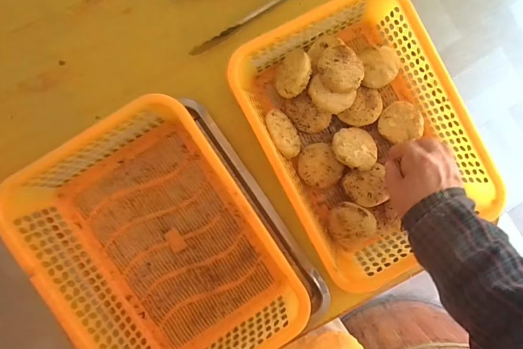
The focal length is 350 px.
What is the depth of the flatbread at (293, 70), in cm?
49.6
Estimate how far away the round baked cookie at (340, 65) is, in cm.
47.9
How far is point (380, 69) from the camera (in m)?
0.508
